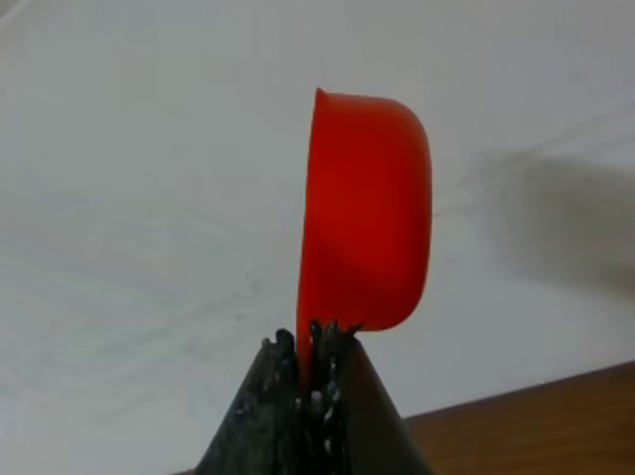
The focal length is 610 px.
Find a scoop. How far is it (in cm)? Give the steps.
Position in the image: (365, 239)
Edge pixels: (305, 223), (429, 232)
Apparent size = sqrt((429 - 305)^2 + (232 - 223)^2) = 124 px
Physical size: about 2.3 cm
Distance from the camera = focal length * physical size / apparent size = 610 * 2.3 / 124 = 11.3 cm
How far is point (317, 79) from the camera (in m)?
0.299
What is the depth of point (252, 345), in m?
0.414
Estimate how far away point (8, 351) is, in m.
0.479
